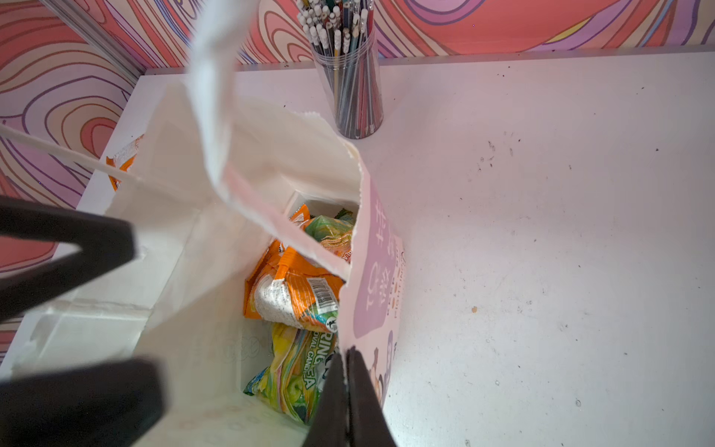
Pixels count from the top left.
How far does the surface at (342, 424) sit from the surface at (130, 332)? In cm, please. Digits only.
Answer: 17.7
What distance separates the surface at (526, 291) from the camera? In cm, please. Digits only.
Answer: 30.9
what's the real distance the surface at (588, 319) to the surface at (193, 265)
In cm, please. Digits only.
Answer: 41.7
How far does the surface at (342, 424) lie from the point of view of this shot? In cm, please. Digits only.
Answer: 6.2
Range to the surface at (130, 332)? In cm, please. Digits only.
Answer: 16.6
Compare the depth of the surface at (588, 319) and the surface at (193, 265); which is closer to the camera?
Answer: surface at (193, 265)
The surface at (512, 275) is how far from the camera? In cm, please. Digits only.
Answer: 31.8
